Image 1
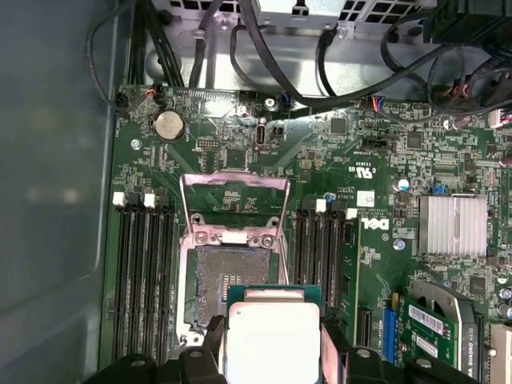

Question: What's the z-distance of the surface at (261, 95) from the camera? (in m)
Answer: About 0.233 meters.

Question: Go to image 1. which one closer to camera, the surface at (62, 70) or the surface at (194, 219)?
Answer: The surface at (62, 70).

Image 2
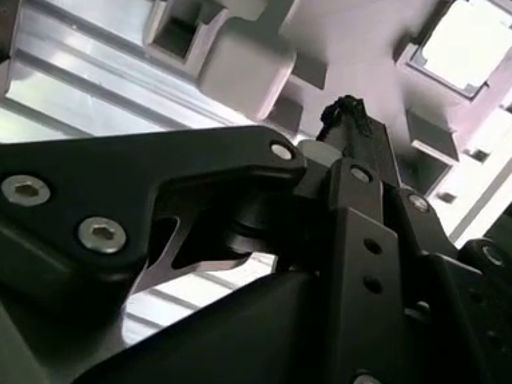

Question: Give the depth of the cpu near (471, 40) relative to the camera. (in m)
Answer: About 0.287 meters.

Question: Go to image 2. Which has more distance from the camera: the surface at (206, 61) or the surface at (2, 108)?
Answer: The surface at (2, 108).

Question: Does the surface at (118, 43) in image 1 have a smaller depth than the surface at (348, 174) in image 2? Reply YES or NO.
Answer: NO.

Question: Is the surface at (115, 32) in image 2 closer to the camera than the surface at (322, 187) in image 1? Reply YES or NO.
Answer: NO.

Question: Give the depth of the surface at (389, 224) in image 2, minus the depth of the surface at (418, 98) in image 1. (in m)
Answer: -0.125 meters.

